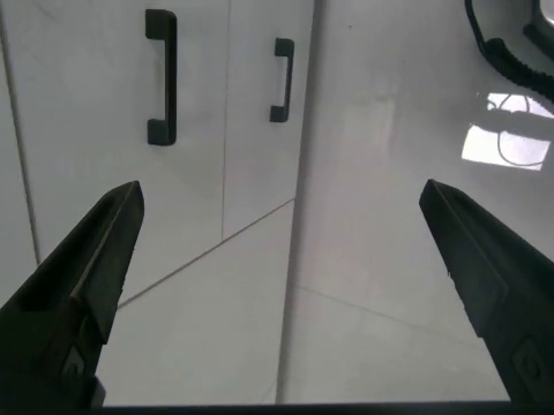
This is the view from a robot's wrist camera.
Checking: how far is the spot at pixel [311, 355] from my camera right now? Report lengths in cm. 81.4 cm
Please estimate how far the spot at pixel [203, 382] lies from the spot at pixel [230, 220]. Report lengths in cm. 20.6 cm
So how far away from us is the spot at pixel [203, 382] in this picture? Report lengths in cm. 45.8 cm
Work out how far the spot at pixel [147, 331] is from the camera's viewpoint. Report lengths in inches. 13.8 in
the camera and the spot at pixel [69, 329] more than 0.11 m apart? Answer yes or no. no
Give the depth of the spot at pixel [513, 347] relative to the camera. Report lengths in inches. 3.4 in
